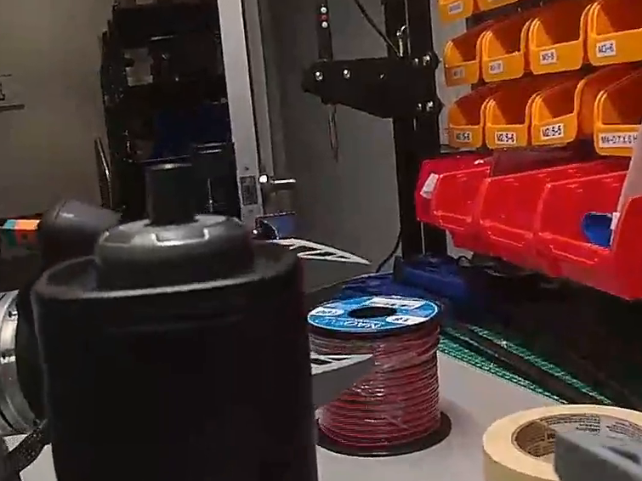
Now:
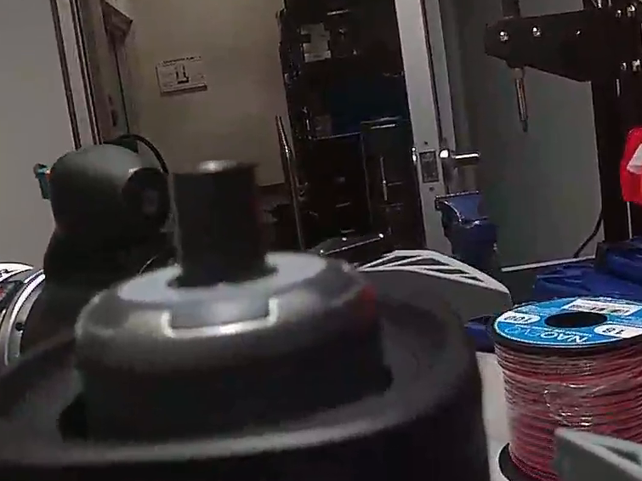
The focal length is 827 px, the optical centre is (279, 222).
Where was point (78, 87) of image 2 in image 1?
out of view
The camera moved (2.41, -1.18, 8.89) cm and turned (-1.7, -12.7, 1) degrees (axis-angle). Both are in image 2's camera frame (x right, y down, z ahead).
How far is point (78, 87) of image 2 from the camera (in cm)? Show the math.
In image 1: out of view, so can't triangulate
Depth by eye ≈ 245.5 cm
